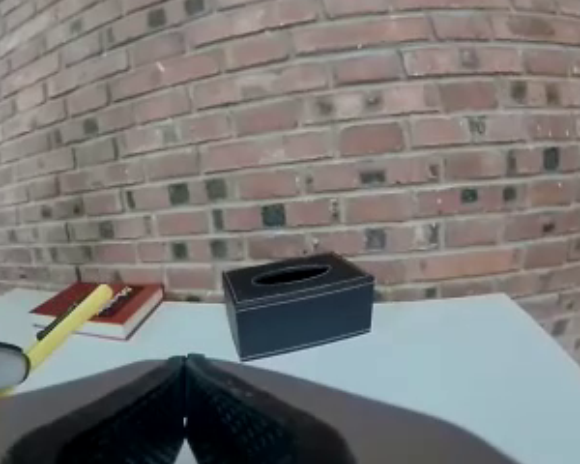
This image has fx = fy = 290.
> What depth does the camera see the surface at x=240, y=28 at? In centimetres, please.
Maybe 43.3 centimetres.
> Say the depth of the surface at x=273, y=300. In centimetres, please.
38.4 centimetres from the camera.
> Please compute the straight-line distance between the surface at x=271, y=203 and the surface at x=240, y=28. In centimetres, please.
My estimate is 31.5 centimetres.
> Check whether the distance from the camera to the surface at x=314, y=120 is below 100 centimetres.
yes
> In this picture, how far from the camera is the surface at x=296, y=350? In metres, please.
Depth: 0.418 metres.
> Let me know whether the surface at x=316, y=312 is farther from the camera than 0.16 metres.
yes
